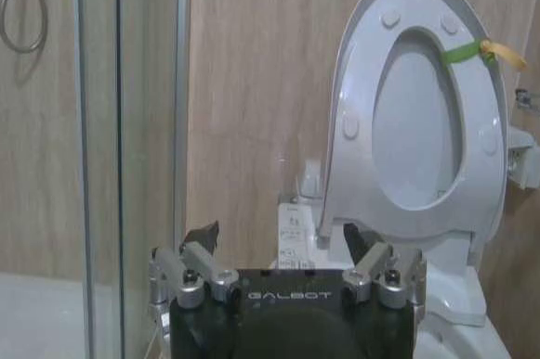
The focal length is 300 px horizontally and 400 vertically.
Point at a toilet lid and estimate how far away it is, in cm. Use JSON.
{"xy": [417, 169], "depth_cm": 72.7}
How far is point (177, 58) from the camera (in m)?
0.931
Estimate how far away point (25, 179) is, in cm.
101.3
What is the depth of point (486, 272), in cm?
108.2
